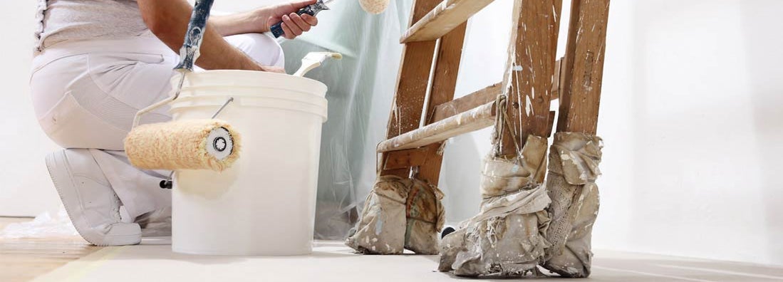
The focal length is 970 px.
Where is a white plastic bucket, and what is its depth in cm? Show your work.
Pixel: (259, 171)
Opposite edges: (234, 253), (270, 73)
Apparent size = sqrt((270 - 234)^2 + (253 - 73)^2) = 184 px
Physical size: about 35.7 cm
Depth = focal length * physical size / apparent size = 970 * 35.7 / 184 = 188.2 cm
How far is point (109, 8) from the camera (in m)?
2.14
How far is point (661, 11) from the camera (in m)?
2.08
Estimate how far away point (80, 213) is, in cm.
211.8
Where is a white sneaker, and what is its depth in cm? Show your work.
Pixel: (90, 199)
Opposite edges: (56, 151), (121, 244)
Apparent size = sqrt((121 - 56)^2 + (244 - 151)^2) = 113 px
Physical size: about 25.2 cm
Depth = focal length * physical size / apparent size = 970 * 25.2 / 113 = 216.3 cm
